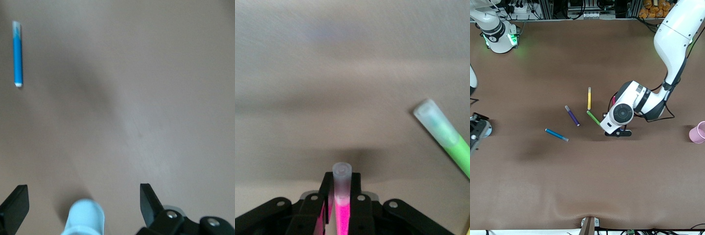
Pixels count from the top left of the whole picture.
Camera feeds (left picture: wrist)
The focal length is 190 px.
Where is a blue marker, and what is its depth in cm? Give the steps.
Location: (18, 54)
Opposite edges: (16, 21), (18, 87)
Apparent size = sqrt((18 - 16)^2 + (87 - 21)^2) = 66 px
Physical size: about 13.8 cm
Distance = focal length * physical size / apparent size = 190 * 13.8 / 66 = 39.7 cm
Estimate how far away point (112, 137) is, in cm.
40.5
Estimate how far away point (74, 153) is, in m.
0.413
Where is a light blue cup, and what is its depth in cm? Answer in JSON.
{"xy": [84, 217], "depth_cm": 35.9}
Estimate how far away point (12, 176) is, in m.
0.428
